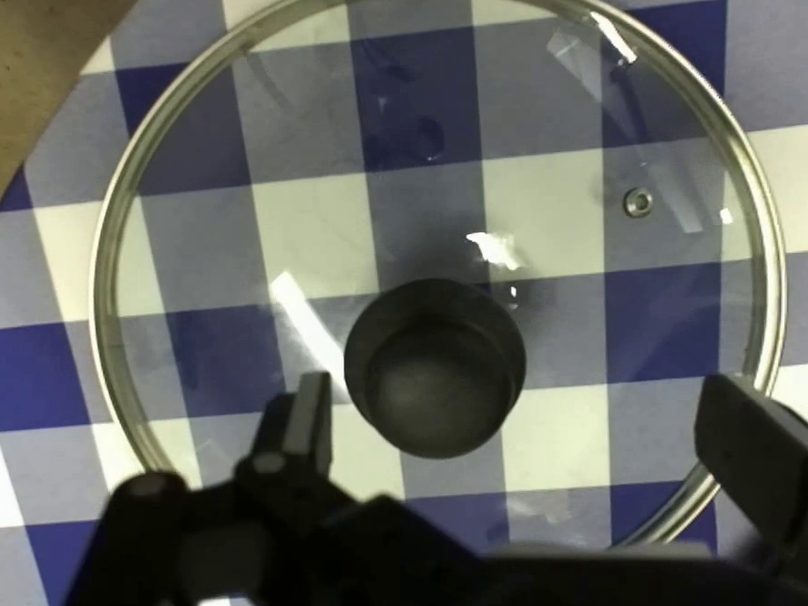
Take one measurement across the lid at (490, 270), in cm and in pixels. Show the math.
Actual size ≈ 23.8 cm
Edge pixels: (95, 270), (782, 270)
Size in the image = 782 - 95 = 687 px
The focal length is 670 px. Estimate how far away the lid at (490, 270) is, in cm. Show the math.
Depth = focal length × actual size / size in the image = 670 × 23.8 / 687 = 23.2 cm
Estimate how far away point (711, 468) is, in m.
0.154
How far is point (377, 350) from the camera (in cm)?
19.0
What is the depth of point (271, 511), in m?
0.105
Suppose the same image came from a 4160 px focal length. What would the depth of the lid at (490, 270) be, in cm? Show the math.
Depth = focal length × actual size / size in the image = 4160 × 23.8 / 687 = 144.1 cm
